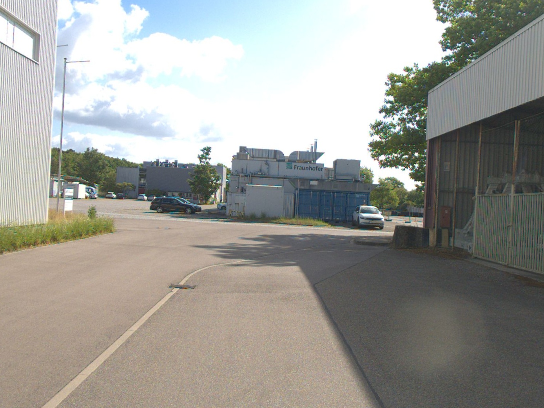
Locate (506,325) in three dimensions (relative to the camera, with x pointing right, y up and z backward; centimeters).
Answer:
(312, -154, -846)

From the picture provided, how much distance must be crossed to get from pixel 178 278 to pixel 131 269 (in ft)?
4.51

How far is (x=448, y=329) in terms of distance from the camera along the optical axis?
799 centimetres

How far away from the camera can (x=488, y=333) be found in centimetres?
783

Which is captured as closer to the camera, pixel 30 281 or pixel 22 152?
pixel 30 281

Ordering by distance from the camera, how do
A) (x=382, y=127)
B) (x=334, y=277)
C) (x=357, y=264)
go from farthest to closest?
(x=382, y=127)
(x=357, y=264)
(x=334, y=277)

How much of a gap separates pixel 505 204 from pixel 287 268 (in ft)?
20.7

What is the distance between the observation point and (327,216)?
5251 centimetres

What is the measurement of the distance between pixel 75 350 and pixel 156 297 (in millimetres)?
3835

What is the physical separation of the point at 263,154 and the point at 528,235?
1751 inches

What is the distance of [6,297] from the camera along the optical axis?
9.21m

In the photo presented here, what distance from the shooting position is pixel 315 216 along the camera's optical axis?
52.5m

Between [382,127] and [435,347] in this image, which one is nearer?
[435,347]

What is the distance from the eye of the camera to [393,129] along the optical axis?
113 ft

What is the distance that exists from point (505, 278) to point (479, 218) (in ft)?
17.5

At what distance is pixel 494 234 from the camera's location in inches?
691

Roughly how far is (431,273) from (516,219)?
124 inches

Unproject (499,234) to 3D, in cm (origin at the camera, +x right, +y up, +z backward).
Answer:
(615, -77, -1719)

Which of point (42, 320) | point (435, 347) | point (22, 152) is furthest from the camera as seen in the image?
point (22, 152)

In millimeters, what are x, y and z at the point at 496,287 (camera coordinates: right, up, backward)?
(4378, -1543, -12379)

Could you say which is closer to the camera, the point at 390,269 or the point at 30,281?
the point at 30,281

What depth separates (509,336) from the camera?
7.69 m

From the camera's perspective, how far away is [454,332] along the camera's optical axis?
7.88 m
